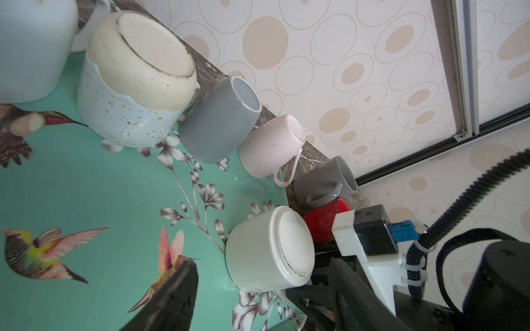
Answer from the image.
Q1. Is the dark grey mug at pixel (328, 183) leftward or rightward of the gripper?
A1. right

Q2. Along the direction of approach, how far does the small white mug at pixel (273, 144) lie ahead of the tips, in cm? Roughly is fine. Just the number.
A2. 22

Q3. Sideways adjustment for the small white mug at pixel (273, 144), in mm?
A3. 20 right

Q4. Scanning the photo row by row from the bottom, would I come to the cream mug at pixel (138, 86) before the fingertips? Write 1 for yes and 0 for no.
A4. 0

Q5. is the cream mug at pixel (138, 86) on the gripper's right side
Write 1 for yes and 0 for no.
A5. 0

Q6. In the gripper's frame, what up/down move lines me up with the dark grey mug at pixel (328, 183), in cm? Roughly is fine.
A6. 11 down

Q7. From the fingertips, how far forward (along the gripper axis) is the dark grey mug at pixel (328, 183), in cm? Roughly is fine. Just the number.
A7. 26

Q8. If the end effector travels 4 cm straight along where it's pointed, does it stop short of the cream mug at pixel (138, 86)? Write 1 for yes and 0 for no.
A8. 1

